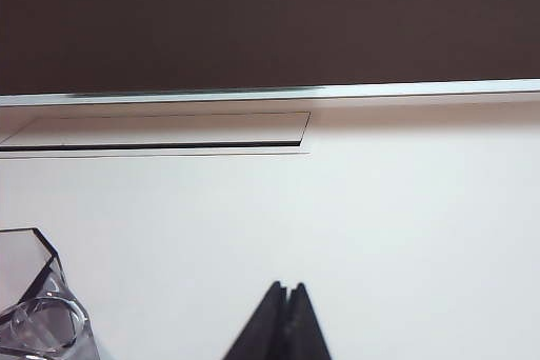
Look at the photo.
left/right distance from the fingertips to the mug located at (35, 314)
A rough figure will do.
Looks like 12 cm to the left.
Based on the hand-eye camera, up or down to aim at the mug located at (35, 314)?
Go down to aim at the mug located at (35, 314).
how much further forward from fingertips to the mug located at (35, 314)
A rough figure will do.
About 6 cm.
